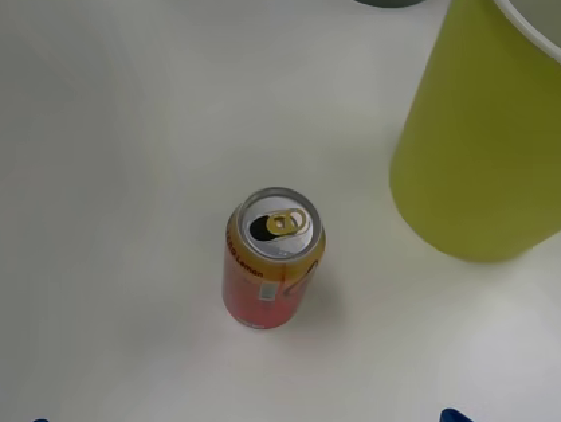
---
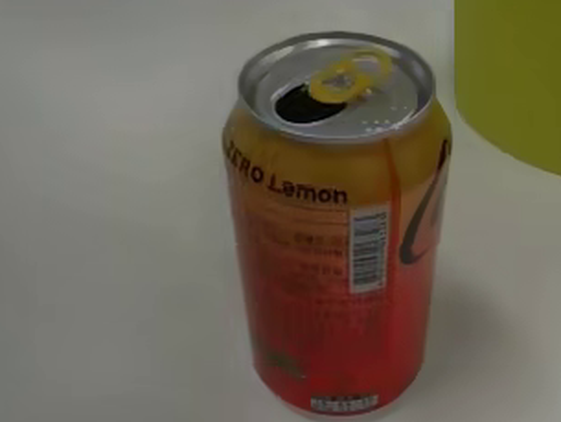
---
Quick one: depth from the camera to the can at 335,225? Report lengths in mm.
195 mm.
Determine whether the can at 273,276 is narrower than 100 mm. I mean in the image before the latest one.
Yes.
